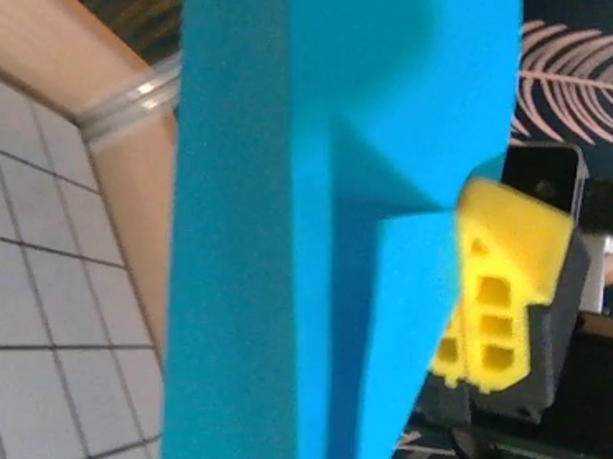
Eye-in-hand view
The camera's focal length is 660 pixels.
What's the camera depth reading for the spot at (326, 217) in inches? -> Depth: 5.8 in.
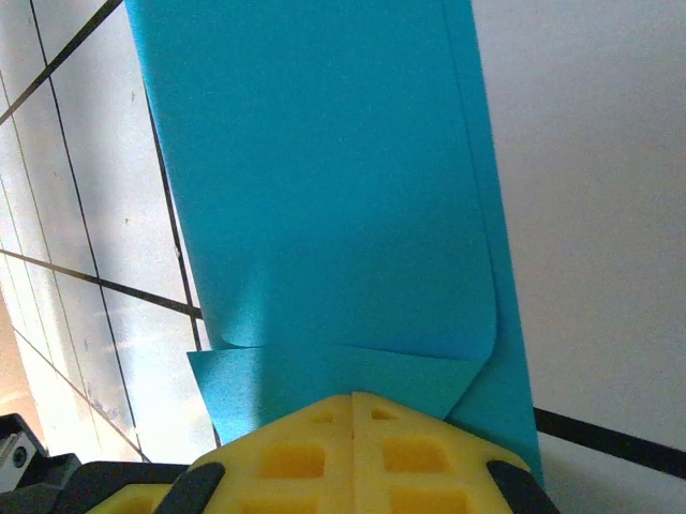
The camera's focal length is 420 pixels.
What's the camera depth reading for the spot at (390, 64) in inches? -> Depth: 2.6 in.
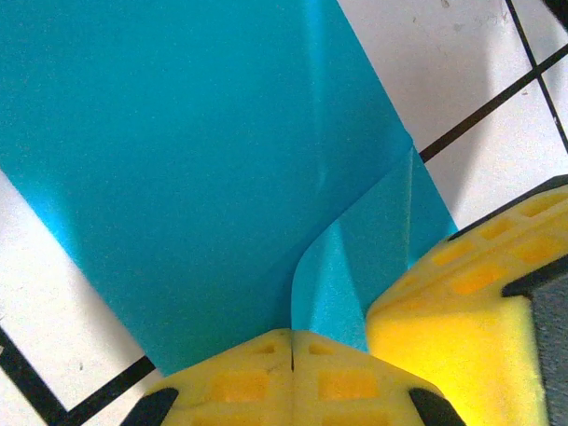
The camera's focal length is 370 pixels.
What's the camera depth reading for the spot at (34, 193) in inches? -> Depth: 2.9 in.
